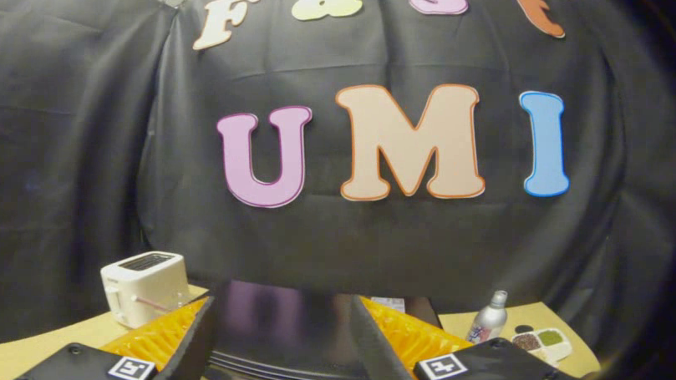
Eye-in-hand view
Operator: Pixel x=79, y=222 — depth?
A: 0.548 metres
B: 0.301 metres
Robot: A
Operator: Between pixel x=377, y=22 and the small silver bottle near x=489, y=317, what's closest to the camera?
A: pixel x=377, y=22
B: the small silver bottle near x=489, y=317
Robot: B
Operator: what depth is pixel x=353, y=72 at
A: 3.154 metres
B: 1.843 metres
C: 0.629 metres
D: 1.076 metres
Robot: C
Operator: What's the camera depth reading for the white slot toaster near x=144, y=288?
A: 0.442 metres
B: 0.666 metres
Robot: A
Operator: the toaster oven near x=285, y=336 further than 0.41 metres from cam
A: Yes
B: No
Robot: B
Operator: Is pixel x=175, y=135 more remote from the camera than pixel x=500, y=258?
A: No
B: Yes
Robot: B
